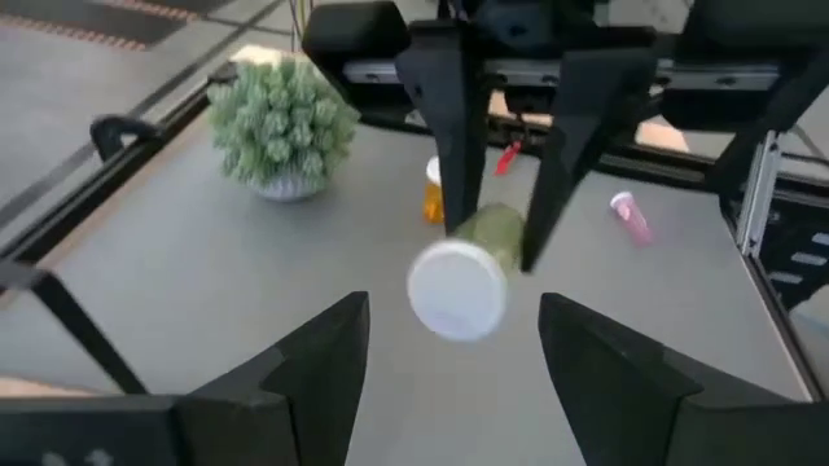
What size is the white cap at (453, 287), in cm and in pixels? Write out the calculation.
Actual span ~ 2.6 cm
Edge pixels: (411, 267), (502, 312)
Span in the image = sqrt((502 - 411)**2 + (312 - 267)**2) = 102 px
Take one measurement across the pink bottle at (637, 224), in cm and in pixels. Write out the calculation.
Actual span ~ 7.0 cm
Edge pixels: (617, 194), (649, 242)
Span in the image = sqrt((649 - 617)**2 + (242 - 194)**2) = 58 px
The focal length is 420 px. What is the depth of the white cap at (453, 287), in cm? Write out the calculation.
Distance from the camera = focal length * actual span / span in the image = 420 * 2.6 / 102 = 10.7 cm
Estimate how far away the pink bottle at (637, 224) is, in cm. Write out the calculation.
Distance from the camera = focal length * actual span / span in the image = 420 * 7.0 / 58 = 50.7 cm
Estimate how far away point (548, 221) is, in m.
0.15
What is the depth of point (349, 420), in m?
0.09
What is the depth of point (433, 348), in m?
0.37
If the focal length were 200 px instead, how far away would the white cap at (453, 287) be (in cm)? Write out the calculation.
Distance from the camera = focal length * actual span / span in the image = 200 * 2.6 / 102 = 5.1 cm
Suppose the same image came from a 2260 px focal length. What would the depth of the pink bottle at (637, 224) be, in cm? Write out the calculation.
Distance from the camera = focal length * actual span / span in the image = 2260 * 7.0 / 58 = 272.8 cm
